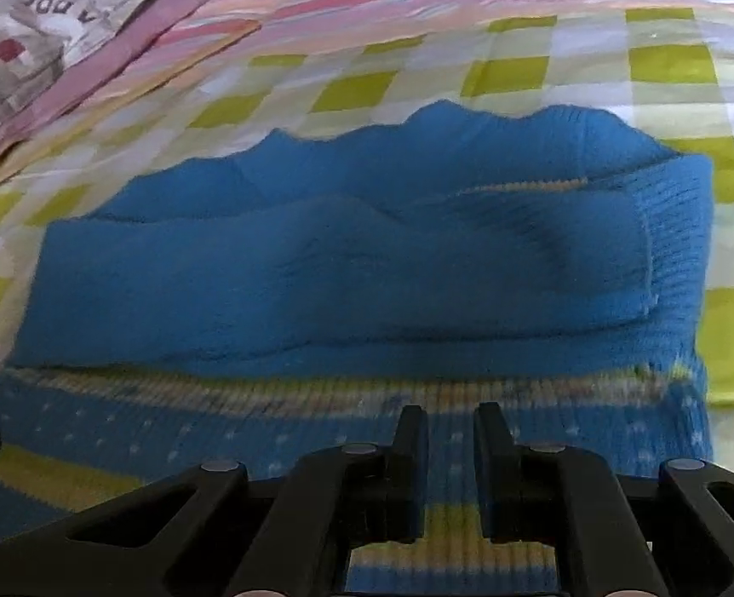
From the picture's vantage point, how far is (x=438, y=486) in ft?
0.680

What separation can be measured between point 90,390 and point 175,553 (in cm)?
24.9

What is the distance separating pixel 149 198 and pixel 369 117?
15.3 cm

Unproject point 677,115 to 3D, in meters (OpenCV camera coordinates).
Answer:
(0.172, -0.102, 0.315)

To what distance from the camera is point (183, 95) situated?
55.4 centimetres

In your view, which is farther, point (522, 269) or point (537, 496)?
point (522, 269)

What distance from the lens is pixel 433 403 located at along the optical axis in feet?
0.767

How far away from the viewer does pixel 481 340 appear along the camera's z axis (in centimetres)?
23.5

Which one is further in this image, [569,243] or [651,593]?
[569,243]

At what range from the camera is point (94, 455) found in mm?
264

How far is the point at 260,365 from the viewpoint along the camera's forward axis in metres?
0.265

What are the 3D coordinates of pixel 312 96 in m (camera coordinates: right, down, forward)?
(-0.044, -0.153, 0.467)

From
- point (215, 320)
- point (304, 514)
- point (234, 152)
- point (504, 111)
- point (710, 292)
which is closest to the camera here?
point (304, 514)

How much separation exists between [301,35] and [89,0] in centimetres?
36.7

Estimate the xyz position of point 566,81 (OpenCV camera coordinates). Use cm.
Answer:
(12.5, -13.8, 37.3)

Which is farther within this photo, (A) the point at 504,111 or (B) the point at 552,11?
(B) the point at 552,11

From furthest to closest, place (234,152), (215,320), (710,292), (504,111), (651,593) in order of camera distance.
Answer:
(234,152)
(504,111)
(215,320)
(710,292)
(651,593)

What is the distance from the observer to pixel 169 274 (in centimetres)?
30.2

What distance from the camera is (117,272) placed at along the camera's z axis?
1.050 ft

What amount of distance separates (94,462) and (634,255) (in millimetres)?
245

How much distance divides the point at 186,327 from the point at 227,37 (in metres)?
0.538

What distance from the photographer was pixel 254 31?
0.687 metres

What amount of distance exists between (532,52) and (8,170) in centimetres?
50.6
